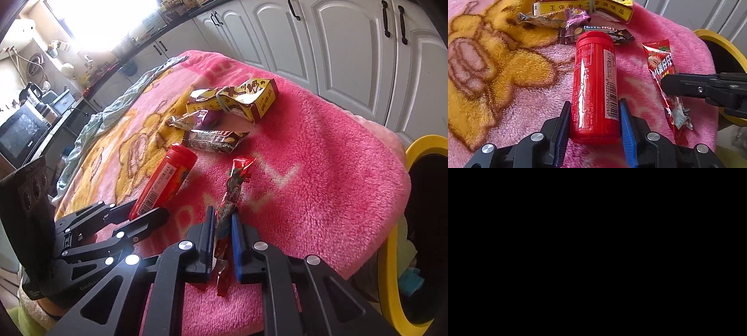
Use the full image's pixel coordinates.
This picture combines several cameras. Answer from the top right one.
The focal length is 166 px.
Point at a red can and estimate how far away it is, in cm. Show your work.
Location: (595, 88)
Opposite edges: (573, 88), (617, 88)
Apparent size = 617 - 573 = 44 px
Real size ~ 3.1 cm
Distance from the camera = focal length * real size / apparent size = 166 * 3.1 / 44 = 11.7 cm
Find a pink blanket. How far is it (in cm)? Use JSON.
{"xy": [472, 84], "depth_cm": 12.4}
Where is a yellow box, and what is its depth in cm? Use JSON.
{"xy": [588, 5], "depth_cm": 20.0}
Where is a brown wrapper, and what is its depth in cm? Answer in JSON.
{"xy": [570, 35], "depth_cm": 17.3}
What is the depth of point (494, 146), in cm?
6.6
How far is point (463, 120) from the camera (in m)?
0.10
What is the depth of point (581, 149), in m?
0.11
